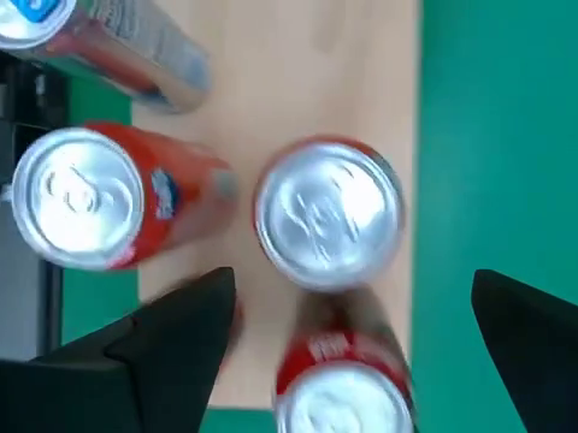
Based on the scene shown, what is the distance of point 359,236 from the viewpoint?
14.3cm

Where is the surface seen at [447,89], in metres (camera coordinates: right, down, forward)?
(0.121, -0.096, 0.289)

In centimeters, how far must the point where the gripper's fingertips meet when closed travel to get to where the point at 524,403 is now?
4.8

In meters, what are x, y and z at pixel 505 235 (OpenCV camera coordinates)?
(0.167, 0.014, 0.289)

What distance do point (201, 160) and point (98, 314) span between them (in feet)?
0.651

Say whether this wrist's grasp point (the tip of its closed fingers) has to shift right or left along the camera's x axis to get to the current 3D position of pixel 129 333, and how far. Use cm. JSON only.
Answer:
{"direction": "left", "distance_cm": 4.6}

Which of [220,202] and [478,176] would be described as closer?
[220,202]

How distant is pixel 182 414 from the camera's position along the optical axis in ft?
0.252

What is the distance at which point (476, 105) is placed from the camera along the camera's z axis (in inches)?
11.27

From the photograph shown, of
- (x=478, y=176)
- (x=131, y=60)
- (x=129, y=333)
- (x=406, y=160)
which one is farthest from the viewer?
(x=478, y=176)

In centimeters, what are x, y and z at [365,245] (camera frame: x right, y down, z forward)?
(2.8, 1.1, 14.3)

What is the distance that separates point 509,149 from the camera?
0.285 m

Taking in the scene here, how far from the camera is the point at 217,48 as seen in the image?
0.869ft

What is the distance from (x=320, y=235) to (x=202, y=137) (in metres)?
0.158

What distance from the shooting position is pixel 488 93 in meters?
0.284

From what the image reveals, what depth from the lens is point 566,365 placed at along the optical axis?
68mm

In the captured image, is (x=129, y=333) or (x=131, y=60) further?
(x=131, y=60)

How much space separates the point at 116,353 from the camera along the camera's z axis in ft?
0.206

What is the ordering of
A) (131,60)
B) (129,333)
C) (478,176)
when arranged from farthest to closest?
(478,176)
(131,60)
(129,333)

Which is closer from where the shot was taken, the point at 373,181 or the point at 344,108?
the point at 373,181

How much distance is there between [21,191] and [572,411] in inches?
7.21

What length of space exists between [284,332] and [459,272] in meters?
0.143

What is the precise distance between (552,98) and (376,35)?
14.6 centimetres

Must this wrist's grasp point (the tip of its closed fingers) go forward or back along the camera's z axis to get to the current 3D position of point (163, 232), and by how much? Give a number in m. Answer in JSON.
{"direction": "forward", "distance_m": 0.055}

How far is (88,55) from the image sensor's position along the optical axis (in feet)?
0.582

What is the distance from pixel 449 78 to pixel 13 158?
1.042 ft

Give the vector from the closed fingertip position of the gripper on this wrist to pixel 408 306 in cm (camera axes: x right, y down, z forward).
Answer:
(6.7, 4.5, 16.5)
